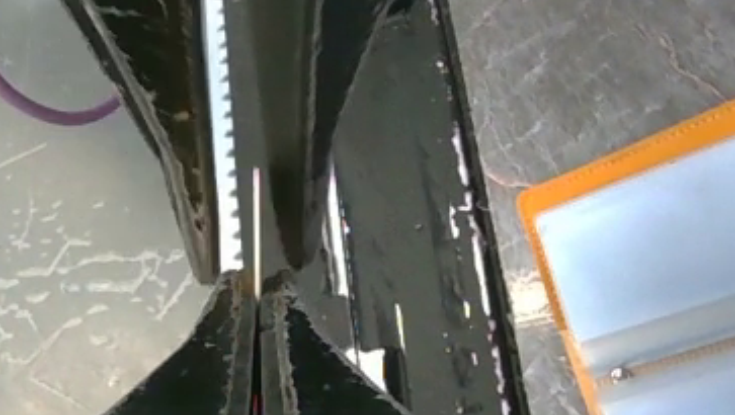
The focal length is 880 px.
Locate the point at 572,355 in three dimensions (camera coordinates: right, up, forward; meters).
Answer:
(0.074, -0.054, 0.334)

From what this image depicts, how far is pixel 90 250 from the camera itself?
464 millimetres

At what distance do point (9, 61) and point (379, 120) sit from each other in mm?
280

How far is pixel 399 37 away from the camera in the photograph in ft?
1.36

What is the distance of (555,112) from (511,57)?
0.03 meters

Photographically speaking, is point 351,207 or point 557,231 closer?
point 557,231

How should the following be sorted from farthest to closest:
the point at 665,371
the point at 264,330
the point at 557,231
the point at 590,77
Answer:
1. the point at 590,77
2. the point at 557,231
3. the point at 665,371
4. the point at 264,330

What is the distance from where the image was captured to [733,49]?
0.34 m

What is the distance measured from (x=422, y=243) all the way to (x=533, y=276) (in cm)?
5.0

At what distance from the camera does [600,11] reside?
37.4 centimetres

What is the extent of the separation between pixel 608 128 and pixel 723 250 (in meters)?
0.07

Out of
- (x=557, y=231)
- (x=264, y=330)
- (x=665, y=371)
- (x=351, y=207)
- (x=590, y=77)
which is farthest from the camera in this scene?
(x=351, y=207)

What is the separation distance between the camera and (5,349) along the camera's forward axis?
0.47m

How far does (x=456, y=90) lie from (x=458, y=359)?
11.9cm

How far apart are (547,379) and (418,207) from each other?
9.1cm

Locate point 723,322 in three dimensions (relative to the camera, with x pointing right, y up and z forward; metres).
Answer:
(0.119, -0.039, 0.313)

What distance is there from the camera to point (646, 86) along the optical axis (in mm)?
356

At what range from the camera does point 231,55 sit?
0.46 metres

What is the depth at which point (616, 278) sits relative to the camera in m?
0.33

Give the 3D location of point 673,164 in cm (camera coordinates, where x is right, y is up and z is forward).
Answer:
(10.9, 1.6, 33.1)

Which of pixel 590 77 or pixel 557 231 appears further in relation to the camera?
pixel 590 77

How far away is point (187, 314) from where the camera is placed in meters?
0.42

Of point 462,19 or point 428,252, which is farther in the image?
point 462,19
